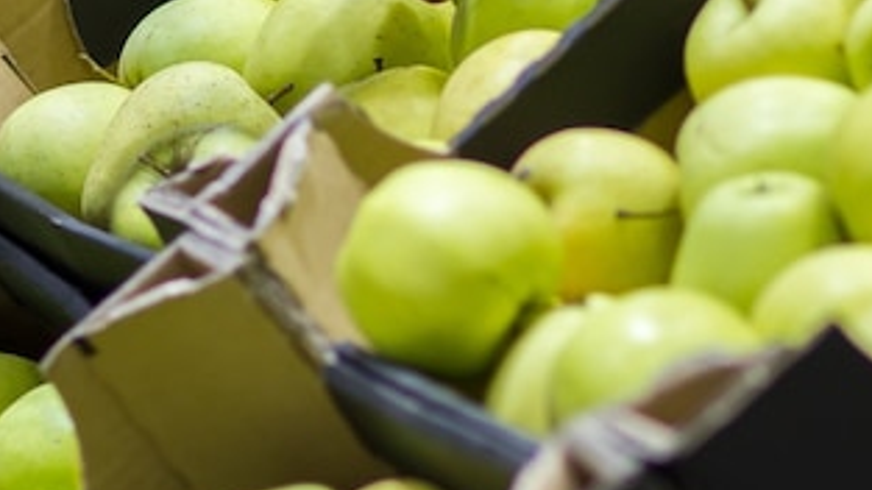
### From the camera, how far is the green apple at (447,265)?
1.30 m

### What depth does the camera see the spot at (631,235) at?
1.39 m

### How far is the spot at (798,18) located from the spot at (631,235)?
0.11 m

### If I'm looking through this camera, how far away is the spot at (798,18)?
1.42 m

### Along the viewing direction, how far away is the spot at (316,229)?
1.38 m

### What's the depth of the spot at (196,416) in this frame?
1.41 m

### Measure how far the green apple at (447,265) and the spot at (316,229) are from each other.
0.09 m

